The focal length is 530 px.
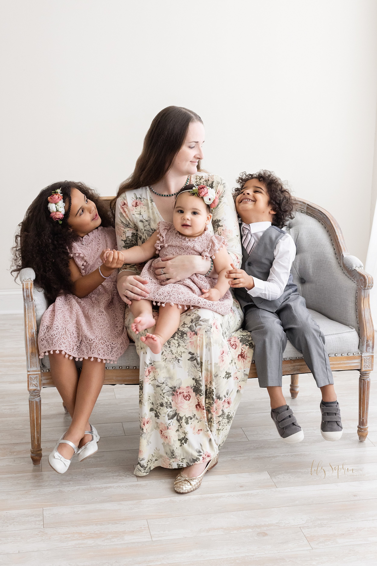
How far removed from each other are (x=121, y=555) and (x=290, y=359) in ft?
2.94

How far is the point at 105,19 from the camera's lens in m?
3.59

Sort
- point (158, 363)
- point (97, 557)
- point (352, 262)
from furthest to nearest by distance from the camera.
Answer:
1. point (352, 262)
2. point (158, 363)
3. point (97, 557)

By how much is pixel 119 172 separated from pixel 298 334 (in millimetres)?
2323

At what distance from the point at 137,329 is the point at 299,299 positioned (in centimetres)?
73

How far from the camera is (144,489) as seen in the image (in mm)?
1808

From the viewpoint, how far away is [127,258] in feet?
6.66

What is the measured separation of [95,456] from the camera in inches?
80.0

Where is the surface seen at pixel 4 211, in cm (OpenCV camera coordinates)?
(-133, -52, 379)

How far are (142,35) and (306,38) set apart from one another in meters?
1.18

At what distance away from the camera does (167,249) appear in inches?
79.8

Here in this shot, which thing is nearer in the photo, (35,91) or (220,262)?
(220,262)

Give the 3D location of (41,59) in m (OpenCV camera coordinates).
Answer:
(-1.01, -1.54, 3.61)

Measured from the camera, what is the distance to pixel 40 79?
3.64 metres

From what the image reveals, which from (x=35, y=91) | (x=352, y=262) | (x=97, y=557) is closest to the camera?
(x=97, y=557)

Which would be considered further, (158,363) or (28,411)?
(28,411)

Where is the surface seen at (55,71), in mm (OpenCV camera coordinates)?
(-919, -1458, 3639)

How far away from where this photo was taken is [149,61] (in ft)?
12.1

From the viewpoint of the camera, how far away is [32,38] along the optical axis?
358 cm

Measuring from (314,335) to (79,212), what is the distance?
3.35ft

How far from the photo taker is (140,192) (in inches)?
85.5

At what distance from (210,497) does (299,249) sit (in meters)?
1.13

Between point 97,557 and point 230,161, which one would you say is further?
point 230,161
